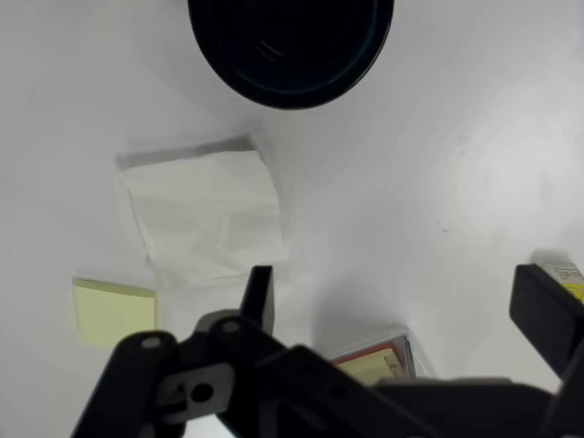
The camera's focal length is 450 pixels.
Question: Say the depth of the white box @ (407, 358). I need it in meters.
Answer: 0.42 m.

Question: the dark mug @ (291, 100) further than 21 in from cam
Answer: No.

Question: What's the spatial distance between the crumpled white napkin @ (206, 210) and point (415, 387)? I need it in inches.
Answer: 13 in.

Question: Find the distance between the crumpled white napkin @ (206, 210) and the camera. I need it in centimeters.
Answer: 39 cm.

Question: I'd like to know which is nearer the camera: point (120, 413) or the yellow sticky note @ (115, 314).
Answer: Point (120, 413).

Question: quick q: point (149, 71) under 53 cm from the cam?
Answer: Yes.

